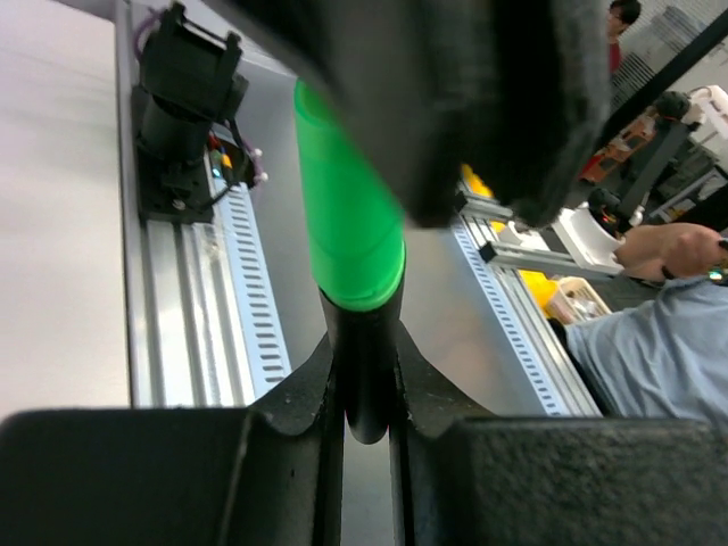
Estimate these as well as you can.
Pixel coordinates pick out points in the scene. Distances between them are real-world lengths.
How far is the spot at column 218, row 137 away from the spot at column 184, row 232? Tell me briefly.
Estimated: 17.2 cm.

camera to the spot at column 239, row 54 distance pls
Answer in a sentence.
It's 38.2 cm away.

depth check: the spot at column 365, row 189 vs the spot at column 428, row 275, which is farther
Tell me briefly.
The spot at column 428, row 275.

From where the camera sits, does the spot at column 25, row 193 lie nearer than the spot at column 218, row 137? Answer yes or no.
Yes

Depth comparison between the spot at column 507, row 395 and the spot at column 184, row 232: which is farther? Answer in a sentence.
The spot at column 507, row 395 is the farther one.

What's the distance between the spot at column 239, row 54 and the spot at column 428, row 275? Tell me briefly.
About 35.7 cm.

